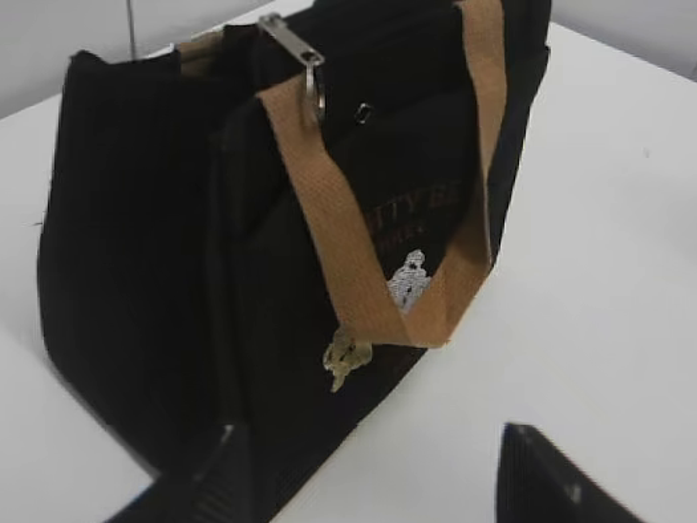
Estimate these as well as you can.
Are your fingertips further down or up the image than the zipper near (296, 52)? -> down
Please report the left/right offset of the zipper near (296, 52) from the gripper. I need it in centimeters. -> left: 2.3 cm
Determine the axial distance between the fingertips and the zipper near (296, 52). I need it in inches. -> around 4.4 in
